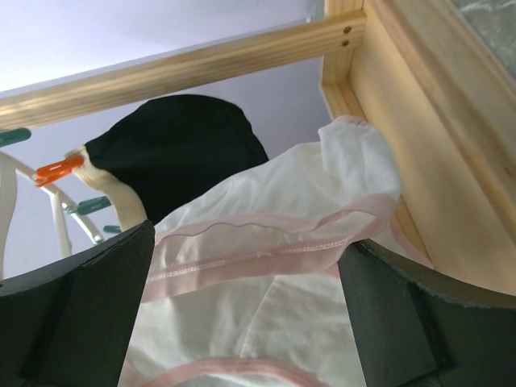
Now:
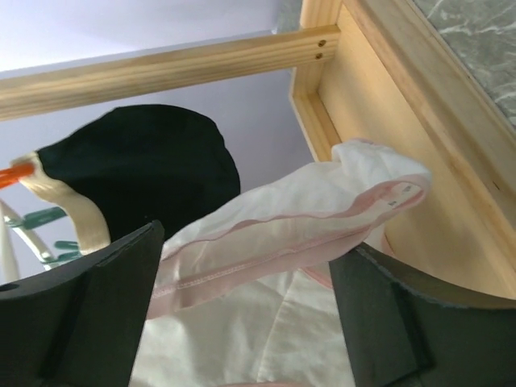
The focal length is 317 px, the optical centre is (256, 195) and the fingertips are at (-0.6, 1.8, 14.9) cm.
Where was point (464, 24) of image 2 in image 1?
[485, 0]
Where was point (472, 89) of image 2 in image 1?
[491, 70]
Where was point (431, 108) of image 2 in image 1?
[443, 93]
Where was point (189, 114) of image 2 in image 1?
[216, 102]
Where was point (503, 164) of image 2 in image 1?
out of view
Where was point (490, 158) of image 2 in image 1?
[504, 143]
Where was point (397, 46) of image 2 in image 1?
[411, 29]
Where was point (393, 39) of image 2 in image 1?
[407, 23]
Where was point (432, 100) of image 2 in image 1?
[444, 84]
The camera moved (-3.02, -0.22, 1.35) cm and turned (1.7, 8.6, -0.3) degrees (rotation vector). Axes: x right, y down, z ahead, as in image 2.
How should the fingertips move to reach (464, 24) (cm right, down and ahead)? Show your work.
Same point in image 1: (485, 0)
Lens distortion: small
Corrected for the turn = (485, 0) rotated by (-1.7, -8.6, 0.3) degrees = (417, 30)
Shift in x = 417 - 464 = -47 px
Pixels from centre = 417 - 256 = 161 px
Depth = (focal length * move right - pixels from centre * move ahead) / shift = (317 * (-3.02) - 161 * 1.35) / (-47) = (-957.34 - 217.35) / (-47) = -1174.69 / (-47) = 25.0 cm
Right of the camera ≈ 16.7 cm
Down from the camera ≈ -13.7 cm
Offset = (right, down, depth) - fingertips = (16.7, -13.7, 25.0) - (-0.6, 1.8, 14.9) = (17.3, -15.5, 10.1) cm
Between the fingers? no
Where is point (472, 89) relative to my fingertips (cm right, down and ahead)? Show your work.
Same point in image 1: (491, 70)
Lens distortion: small
Corrected for the turn = (491, 70) rotated by (-1.7, -8.6, 0.3) degrees = (423, 92)
Shift in x = 423 - 472 = -49 px
Pixels from centre = 423 - 256 = 167 px
Depth = (focal length * move right - pixels from centre * move ahead) / shift = (317 * (-3.02) - 167 * 1.35) / (-49) = (-957.34 - 225.45) / (-49) = -1182.79 / (-49) = 24.1 cm
Right of the camera ≈ 16.6 cm
Down from the camera ≈ -8.2 cm
Offset = (right, down, depth) - fingertips = (16.6, -8.2, 24.1) - (-0.6, 1.8, 14.9) = (17.2, -10.0, 9.2) cm
Between the fingers? no
